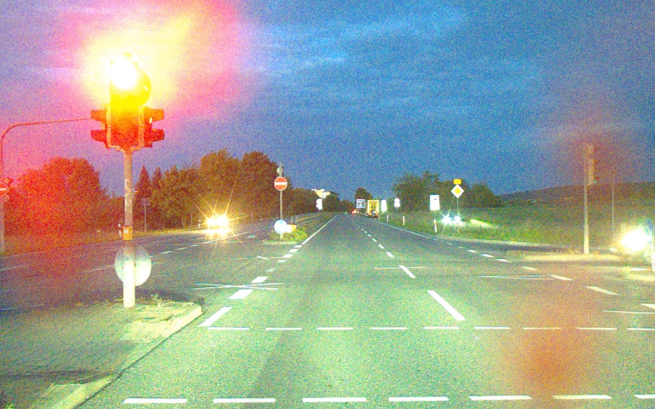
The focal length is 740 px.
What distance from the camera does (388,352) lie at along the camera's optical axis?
8.14m

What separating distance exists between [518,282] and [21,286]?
36.5 feet

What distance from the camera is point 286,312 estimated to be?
443 inches

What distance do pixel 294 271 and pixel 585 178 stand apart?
11.9m

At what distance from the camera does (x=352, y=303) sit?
1246 cm

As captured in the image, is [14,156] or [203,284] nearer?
[203,284]

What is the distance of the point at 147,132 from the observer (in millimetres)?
10682

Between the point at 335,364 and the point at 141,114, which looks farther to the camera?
the point at 141,114

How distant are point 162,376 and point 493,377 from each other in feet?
10.2

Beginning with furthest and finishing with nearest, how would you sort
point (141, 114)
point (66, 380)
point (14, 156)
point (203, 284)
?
point (14, 156) → point (203, 284) → point (141, 114) → point (66, 380)

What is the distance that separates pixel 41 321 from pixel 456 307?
6156 mm

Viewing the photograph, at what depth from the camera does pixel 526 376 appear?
696 cm

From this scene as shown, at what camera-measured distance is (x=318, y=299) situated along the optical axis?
13.0 metres

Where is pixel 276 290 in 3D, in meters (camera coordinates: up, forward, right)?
(-1.60, 14.56, -0.99)

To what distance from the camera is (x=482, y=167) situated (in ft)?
149

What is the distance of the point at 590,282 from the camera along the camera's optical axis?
16591 mm

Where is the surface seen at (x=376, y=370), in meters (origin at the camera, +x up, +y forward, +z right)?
(-1.55, 7.26, 0.48)

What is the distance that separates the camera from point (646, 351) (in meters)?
8.17

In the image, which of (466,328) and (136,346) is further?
(466,328)

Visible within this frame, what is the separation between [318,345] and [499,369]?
7.37 ft

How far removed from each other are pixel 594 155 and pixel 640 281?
9843 millimetres

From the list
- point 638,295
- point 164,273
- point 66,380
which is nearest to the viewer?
point 66,380

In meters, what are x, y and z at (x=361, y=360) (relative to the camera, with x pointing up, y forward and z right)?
(-1.53, 7.67, 0.35)
